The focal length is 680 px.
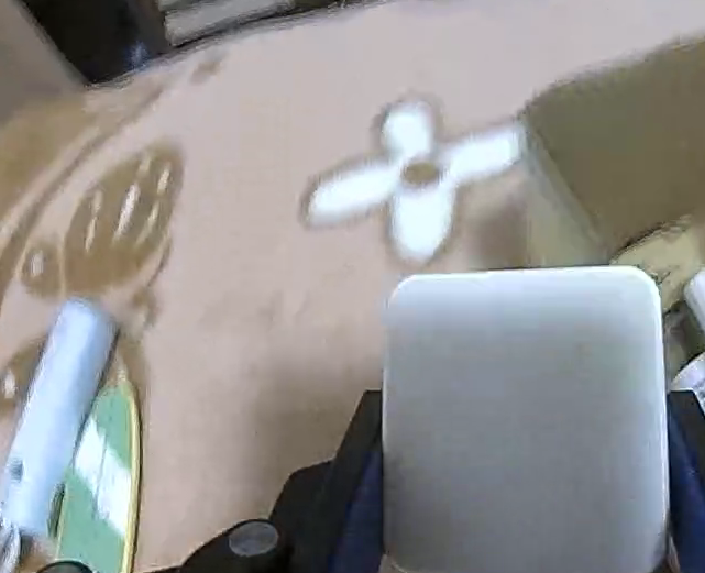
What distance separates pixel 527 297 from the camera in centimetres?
10.2

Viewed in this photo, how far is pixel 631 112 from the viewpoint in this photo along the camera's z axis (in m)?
0.184

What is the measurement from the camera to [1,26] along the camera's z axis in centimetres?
83.6

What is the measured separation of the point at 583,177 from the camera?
20.2cm

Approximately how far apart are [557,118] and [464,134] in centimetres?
14.6

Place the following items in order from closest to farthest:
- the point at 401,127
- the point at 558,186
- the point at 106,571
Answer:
the point at 558,186
the point at 106,571
the point at 401,127

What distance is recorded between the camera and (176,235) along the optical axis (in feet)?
1.115

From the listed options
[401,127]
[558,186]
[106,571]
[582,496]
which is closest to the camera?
[582,496]

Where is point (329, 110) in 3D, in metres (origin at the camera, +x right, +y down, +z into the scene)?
(-0.014, -0.093, 0.358)

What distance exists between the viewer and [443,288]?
108 millimetres

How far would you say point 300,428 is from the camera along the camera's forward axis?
26.1 cm

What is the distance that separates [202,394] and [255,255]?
6.9 cm

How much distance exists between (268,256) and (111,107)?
0.677 feet

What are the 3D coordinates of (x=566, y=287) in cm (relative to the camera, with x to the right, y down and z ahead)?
(3.3, 0.0, 10.1)

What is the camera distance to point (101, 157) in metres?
0.404

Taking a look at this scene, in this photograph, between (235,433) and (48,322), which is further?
(48,322)

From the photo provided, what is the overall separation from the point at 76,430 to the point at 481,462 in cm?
25.0

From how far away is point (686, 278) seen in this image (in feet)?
0.754

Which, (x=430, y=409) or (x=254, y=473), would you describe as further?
(x=254, y=473)

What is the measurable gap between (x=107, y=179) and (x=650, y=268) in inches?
12.10

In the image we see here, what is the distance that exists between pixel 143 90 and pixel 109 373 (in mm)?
205

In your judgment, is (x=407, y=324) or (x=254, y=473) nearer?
(x=407, y=324)

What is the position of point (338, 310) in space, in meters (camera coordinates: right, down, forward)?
(-0.006, 0.010, 0.284)
